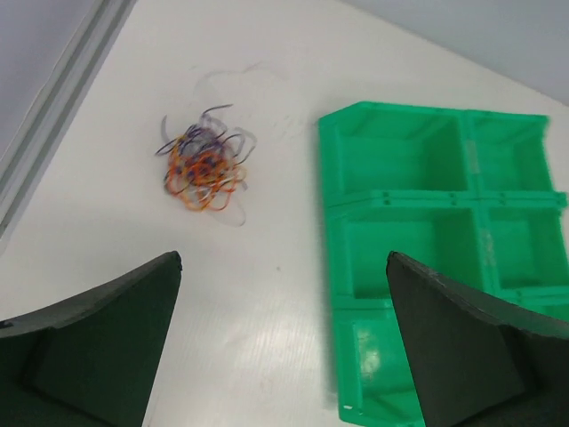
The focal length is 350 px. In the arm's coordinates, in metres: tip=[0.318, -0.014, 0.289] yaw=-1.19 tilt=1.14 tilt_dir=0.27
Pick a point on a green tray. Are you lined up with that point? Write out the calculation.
Green tray: pixel (455, 209)
Spot straight below the gripper: (227, 295)
Error right in the picture ≈ 0.261 m
Error up in the picture ≈ 0.099 m
Picture right, in the arm's axes = (cos(yaw), sin(yaw)) = (cos(-1.19), sin(-1.19)) = (0.372, -0.928)
Picture up, in the arm's axes = (-sin(yaw), cos(yaw)) = (0.928, 0.372)
Move = error right × picture right + error up × picture up = 0.261 × (0.372, -0.928) + 0.099 × (0.928, 0.372) = (0.189, -0.205) m
Goal = tip + move = (0.318, -0.014) + (0.189, -0.205) = (0.507, -0.219) m
Length of the move = √(0.189² + (-0.205)²) = 0.279 m
Lined up (within 0.02 m)? 0.279 ≥ 0.02, so no
